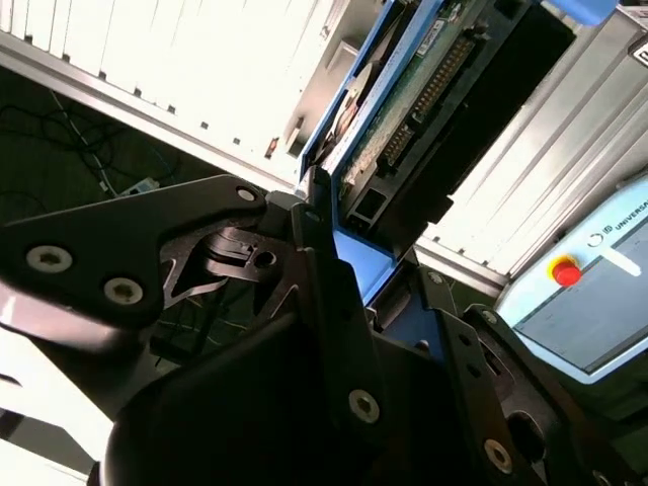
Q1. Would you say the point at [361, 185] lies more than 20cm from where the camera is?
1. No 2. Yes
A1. 1.

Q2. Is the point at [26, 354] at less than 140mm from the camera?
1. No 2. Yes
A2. 2.

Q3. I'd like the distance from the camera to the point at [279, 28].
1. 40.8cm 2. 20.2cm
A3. 1.

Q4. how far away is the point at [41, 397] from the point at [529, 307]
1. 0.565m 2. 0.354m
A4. 1.

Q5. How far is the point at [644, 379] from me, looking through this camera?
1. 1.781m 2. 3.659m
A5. 1.

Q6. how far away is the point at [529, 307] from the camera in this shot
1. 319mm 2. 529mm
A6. 2.

